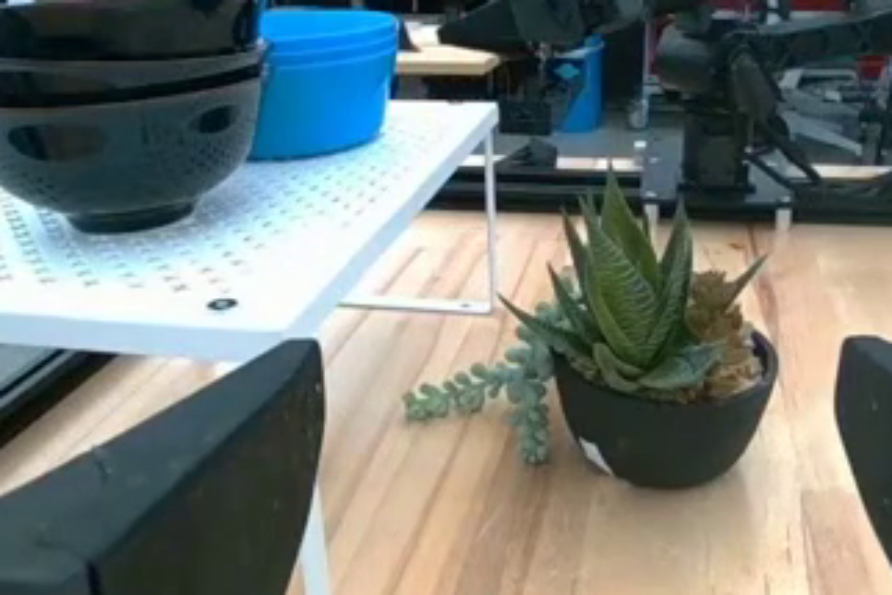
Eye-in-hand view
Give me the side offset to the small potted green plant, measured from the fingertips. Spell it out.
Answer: Five centimetres right
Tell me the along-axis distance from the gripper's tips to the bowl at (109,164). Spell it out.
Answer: Twenty centimetres
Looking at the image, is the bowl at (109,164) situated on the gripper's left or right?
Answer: Left
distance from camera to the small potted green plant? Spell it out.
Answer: Thirty-eight centimetres
